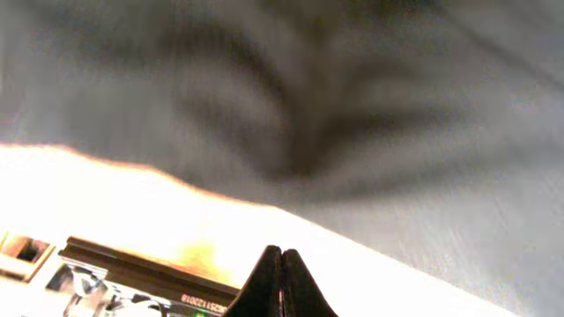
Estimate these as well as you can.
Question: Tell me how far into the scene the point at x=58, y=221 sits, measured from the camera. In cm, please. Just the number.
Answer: 27.1

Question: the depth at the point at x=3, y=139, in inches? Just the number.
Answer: 6.9

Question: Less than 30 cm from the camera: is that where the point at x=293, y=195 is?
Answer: yes

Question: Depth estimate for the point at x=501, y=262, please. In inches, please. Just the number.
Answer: 6.1

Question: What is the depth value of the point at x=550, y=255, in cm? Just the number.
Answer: 14.0

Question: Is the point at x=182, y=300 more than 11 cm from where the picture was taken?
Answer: yes

